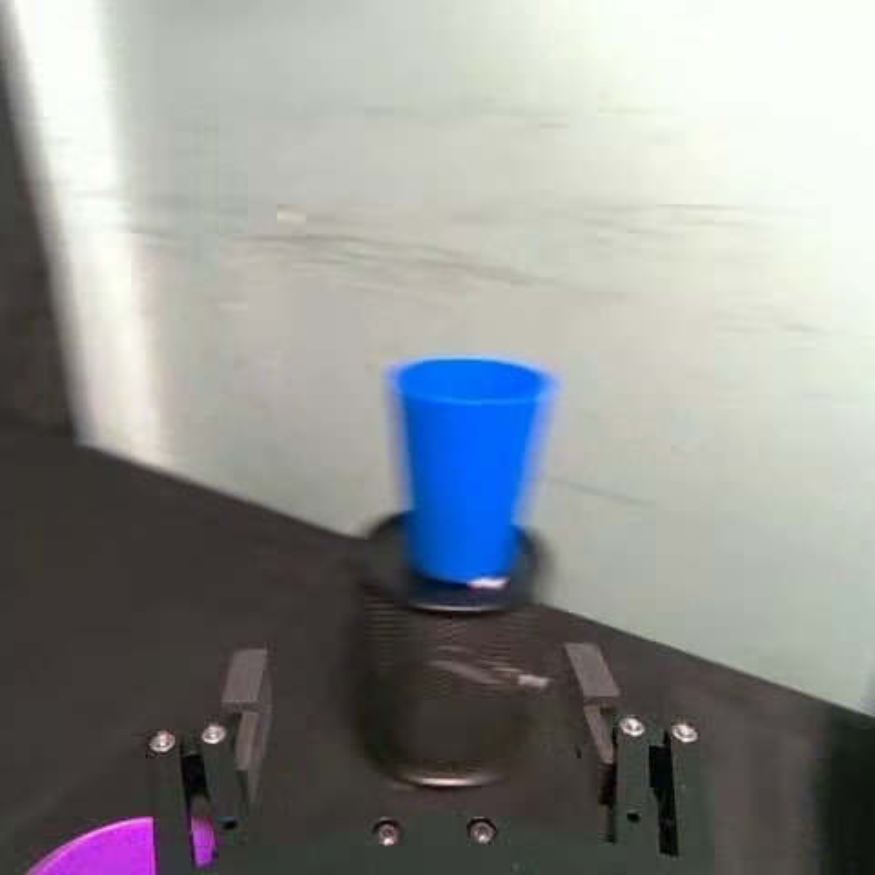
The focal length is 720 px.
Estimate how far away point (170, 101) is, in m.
0.853
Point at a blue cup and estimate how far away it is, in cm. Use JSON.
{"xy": [471, 411], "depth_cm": 25.8}
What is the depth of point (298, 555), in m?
0.496
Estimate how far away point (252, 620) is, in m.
0.427
